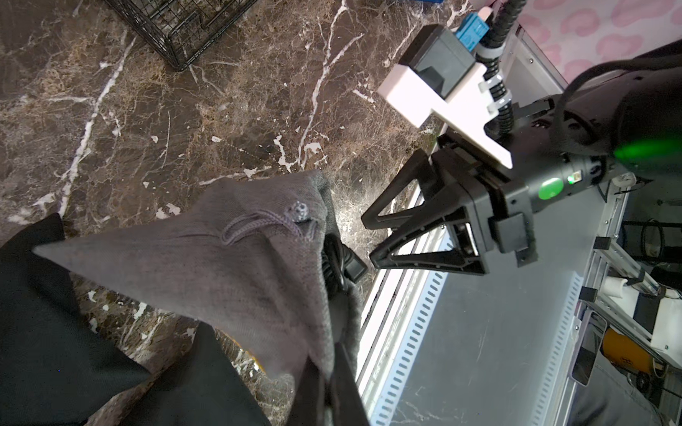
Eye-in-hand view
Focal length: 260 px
What depth would a depth sensor at the camera report for the point at (577, 385)?

The camera's distance to the point at (577, 385) comes out to 24.7 inches.

Please determine how far apart the point at (534, 76) and the point at (252, 114) are.

The segment joining the point at (534, 76) and the point at (252, 114) has a length of 23.5 inches.

whats closer to the camera the point at (282, 390) or the point at (42, 152)

Between the point at (282, 390) and the point at (42, 152), the one closer to the camera is the point at (42, 152).

the point at (252, 114) vs the point at (534, 76), which is further away

Of the point at (252, 114) and the point at (534, 76), the more distant from the viewpoint is the point at (534, 76).

I need the actual distance from the point at (282, 390) to the point at (42, 152), not the on-screen one.

The vector from the point at (282, 390) to the point at (42, 152) has a length of 15.4 inches.

Can you tell how far the point at (286, 423) is from the camera?

The z-distance from the camera to the point at (286, 423) is 2.4 inches.

